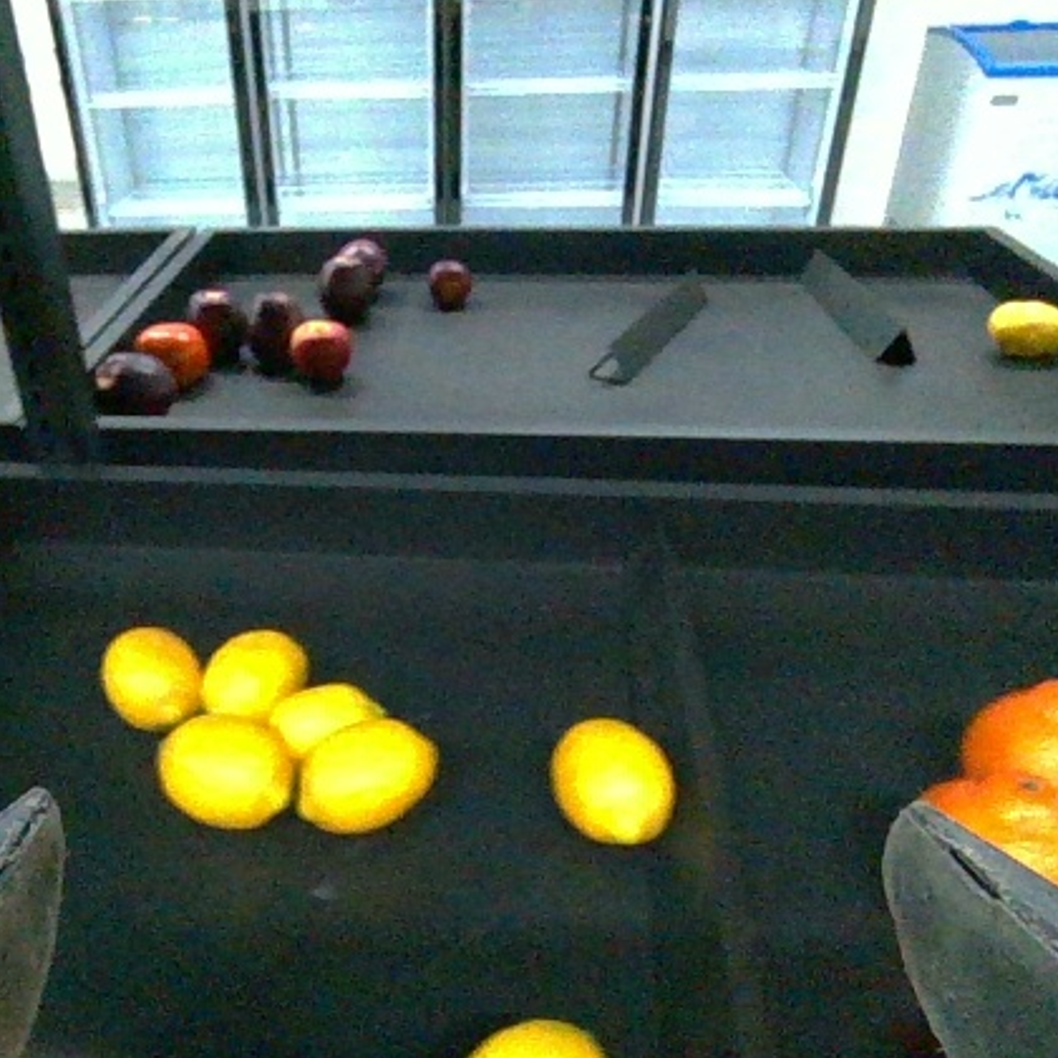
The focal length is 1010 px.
Q1. Tell me the width of the single lemon in the real world. Answer in centimetres. Use a full sentence.
A1. The estimated width of the single lemon is 7.5 centimeters.

